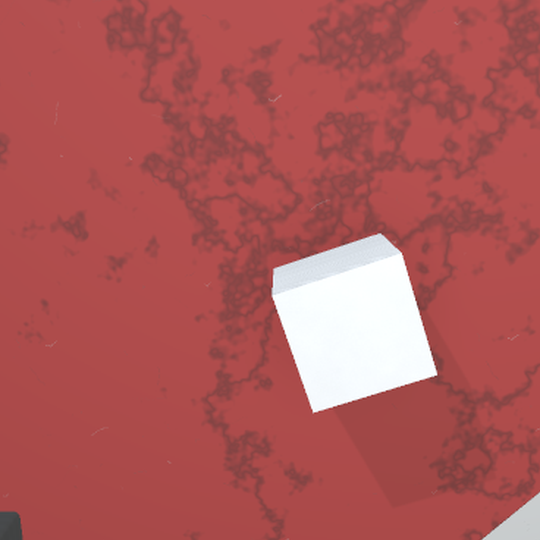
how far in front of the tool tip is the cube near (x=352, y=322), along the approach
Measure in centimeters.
About 16.8 cm along the axis.
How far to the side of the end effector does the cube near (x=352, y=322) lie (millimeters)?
That's 33 mm to the right.
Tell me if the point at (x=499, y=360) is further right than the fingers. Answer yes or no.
Yes.
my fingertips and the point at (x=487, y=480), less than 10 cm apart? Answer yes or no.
No.
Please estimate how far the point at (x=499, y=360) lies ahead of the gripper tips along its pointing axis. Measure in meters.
Looks like 0.228 m.
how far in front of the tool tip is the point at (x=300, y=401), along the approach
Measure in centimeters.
22.9 cm in the pointing direction.
